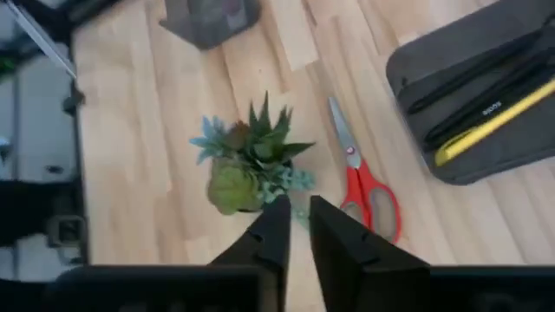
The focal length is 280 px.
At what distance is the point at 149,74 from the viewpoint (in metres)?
0.50

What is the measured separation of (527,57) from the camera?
0.960 ft

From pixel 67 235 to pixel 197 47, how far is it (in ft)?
1.23

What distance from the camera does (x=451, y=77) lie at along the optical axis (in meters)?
0.31

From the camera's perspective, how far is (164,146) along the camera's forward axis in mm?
458

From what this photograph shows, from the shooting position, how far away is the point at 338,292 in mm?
74

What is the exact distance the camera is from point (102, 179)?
500 mm

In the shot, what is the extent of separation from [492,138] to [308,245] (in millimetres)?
235

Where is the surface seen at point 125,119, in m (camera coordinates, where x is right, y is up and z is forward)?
(-0.267, 0.070, 0.502)

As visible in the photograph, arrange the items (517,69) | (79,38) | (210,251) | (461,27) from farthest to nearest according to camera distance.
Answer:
(79,38)
(210,251)
(517,69)
(461,27)

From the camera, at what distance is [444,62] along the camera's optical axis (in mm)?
306

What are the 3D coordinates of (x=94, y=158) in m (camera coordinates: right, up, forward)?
(-0.333, 0.000, 0.518)

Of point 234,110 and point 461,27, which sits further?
point 234,110

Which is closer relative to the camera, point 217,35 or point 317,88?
point 317,88

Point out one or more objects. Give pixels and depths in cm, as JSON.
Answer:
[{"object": "pens", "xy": [491, 121], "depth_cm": 28.7}]

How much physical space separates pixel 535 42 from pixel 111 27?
669 millimetres

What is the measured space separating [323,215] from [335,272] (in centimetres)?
1.7

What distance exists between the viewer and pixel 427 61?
0.961ft
